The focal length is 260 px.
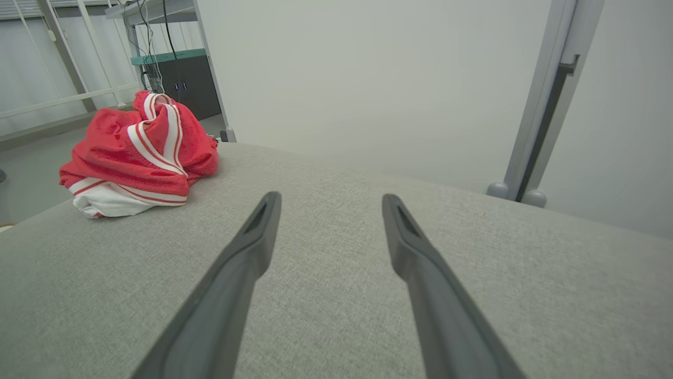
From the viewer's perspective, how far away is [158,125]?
1.015ft

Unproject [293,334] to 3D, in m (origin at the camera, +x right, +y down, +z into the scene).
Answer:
(-0.028, 0.099, 0.170)

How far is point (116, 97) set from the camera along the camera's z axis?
2.382 metres

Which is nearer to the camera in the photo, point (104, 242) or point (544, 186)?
point (104, 242)

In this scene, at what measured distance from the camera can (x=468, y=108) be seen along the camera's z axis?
20.74 inches

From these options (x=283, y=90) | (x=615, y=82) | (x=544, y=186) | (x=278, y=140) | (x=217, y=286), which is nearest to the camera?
(x=217, y=286)

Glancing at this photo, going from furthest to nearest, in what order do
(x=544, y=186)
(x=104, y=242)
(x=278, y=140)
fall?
(x=278, y=140) → (x=544, y=186) → (x=104, y=242)

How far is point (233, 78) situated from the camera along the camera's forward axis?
2.980ft

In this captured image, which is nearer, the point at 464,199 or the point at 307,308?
the point at 307,308

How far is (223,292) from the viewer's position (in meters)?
0.064

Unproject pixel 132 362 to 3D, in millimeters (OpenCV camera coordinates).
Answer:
(-135, 117, 163)

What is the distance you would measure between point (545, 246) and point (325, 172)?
27.7 cm

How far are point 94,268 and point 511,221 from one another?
421mm

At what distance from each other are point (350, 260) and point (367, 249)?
0.020 metres

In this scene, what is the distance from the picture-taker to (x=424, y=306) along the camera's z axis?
0.219 ft

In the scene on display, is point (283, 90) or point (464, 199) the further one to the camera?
point (283, 90)

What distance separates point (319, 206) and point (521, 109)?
44.2 cm

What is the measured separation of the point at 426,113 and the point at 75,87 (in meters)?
3.066

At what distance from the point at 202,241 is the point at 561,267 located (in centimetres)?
32.4

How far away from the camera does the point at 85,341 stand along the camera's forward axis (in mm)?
178

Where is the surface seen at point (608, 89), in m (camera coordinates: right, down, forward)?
(0.442, -0.157, 0.394)

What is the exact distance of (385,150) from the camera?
0.684 metres

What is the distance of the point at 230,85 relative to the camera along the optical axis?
938 mm
